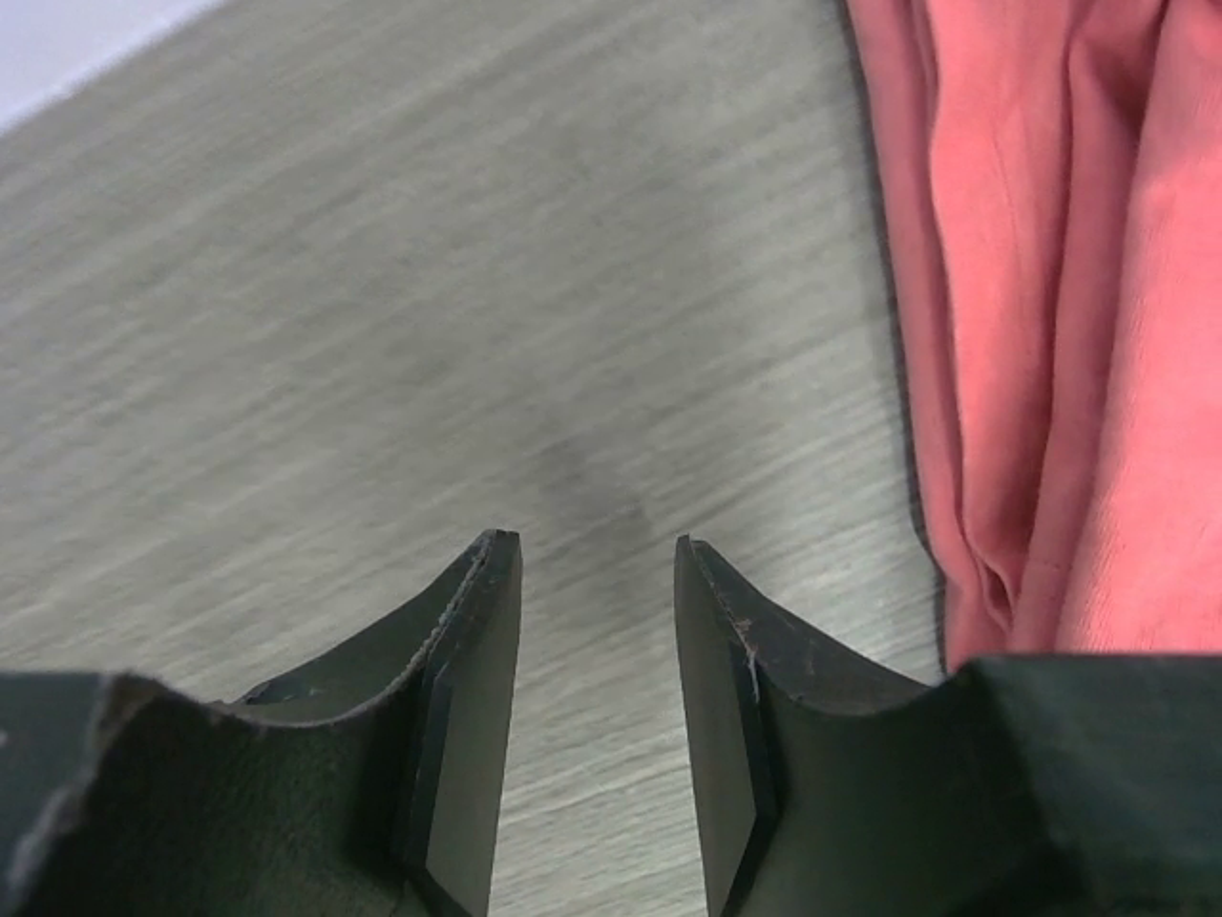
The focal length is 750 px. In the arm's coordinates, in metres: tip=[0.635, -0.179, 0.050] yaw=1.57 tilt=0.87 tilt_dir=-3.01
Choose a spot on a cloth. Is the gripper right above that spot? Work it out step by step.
Cloth: pixel (1051, 128)
Spot straight below the gripper: (614, 538)
Offset right in the picture ~ 0.085 m
Offset up in the picture ~ 0.081 m
Picture right, in the arm's axes = (cos(yaw), sin(yaw)) = (cos(1.57), sin(1.57)) = (0.001, 1.000)
Picture up, in the arm's axes = (-sin(yaw), cos(yaw)) = (-1.000, 0.001)
Move = offset right * picture right + offset up * picture up = 0.085 * (0.001, 1.000) + 0.081 * (-1.000, 0.001) = (-0.081, 0.085) m
New position = tip + move = (0.635, -0.179) + (-0.081, 0.085) = (0.554, -0.094) m
Length of the move = sqrt((-0.081)**2 + 0.085**2) = 0.117 m
Lined up (within 0.02 m)? 0.117 >= 0.02, so no
